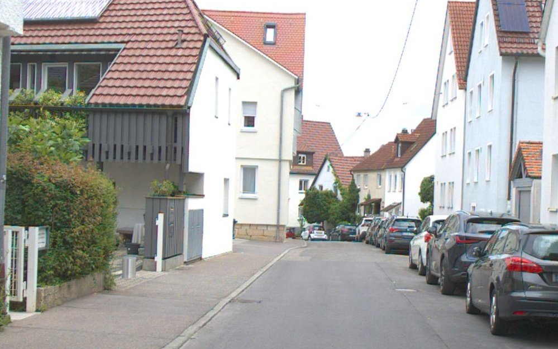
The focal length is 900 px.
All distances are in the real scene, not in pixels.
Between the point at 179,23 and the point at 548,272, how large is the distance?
16666 mm

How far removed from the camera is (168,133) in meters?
23.0

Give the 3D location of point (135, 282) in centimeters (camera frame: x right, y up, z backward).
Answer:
(-279, -201, -1763)

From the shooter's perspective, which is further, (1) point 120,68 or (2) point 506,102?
(2) point 506,102

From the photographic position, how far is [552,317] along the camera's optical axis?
11.6m

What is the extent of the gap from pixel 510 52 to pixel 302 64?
16458 mm

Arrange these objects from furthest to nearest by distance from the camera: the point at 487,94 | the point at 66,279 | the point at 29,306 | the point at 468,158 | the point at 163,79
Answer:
the point at 468,158
the point at 487,94
the point at 163,79
the point at 66,279
the point at 29,306

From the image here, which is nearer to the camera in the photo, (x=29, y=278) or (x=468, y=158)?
(x=29, y=278)

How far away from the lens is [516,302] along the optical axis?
37.3 ft

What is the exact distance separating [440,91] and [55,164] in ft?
140

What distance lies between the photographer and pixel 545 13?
2199 cm

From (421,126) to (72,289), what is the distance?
67.2 metres

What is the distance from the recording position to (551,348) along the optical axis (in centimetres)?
1100

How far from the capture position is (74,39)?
86.9 ft

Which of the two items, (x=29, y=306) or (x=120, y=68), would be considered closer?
(x=29, y=306)

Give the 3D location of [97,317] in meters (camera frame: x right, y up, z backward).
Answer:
(-2.38, -1.79, -11.89)

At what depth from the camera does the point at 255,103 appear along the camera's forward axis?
142 ft

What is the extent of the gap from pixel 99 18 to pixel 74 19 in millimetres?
769

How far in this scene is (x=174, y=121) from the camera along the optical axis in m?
22.8

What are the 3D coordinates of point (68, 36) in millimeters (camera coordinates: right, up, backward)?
(-6148, 3839, -26723)

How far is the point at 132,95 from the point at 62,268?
1112cm

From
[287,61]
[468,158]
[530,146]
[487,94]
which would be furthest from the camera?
[287,61]

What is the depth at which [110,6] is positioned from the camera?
27507mm
